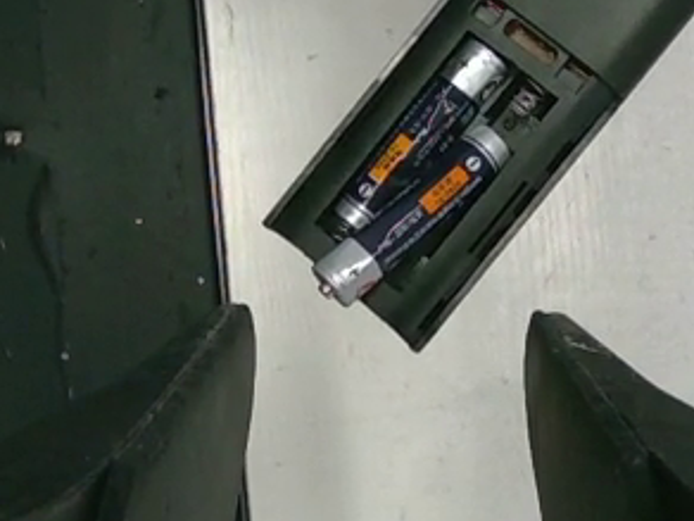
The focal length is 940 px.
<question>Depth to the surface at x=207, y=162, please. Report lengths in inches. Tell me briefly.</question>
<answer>I'd say 15.1 inches.</answer>
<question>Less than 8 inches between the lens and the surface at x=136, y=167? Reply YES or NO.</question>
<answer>NO</answer>
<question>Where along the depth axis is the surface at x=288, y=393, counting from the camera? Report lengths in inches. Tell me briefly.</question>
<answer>It's roughly 15.0 inches from the lens.</answer>
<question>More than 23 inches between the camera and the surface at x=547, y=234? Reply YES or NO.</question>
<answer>NO</answer>
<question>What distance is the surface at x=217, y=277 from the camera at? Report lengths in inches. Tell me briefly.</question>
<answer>Estimated at 15.1 inches.</answer>
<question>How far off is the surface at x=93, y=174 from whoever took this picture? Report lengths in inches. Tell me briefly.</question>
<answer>I'd estimate 15.1 inches.</answer>
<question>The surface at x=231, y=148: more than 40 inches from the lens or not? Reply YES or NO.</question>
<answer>NO</answer>
